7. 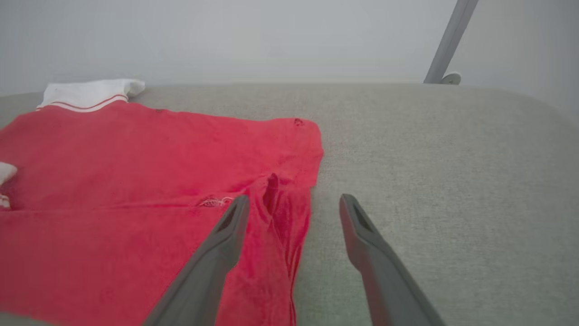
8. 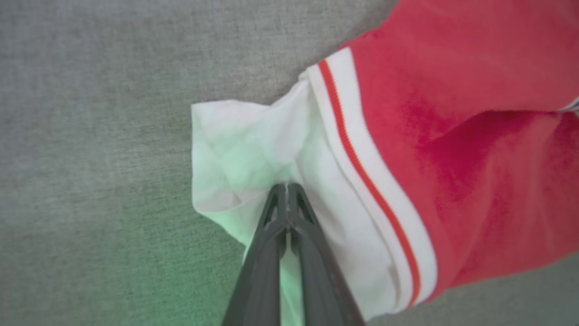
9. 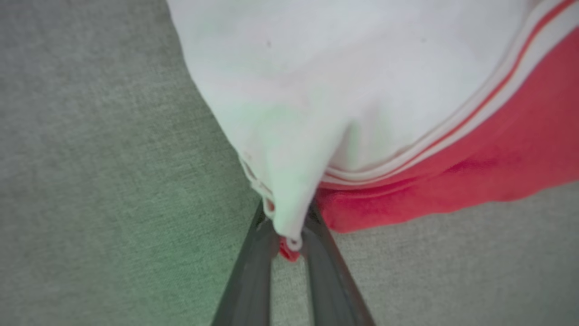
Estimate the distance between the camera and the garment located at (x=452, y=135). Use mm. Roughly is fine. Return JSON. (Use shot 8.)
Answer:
{"answer_mm": 108}
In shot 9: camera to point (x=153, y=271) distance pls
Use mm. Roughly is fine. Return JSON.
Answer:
{"answer_mm": 97}
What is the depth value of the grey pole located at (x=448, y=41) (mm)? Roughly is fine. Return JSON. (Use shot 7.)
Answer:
{"answer_mm": 443}
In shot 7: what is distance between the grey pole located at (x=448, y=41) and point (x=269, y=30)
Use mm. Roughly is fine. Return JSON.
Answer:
{"answer_mm": 360}
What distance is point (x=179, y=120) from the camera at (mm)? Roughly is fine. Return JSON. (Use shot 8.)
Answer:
{"answer_mm": 92}
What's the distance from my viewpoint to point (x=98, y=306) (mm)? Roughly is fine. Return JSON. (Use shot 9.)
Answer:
{"answer_mm": 96}
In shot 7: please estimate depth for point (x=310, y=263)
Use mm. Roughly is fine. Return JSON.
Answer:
{"answer_mm": 168}
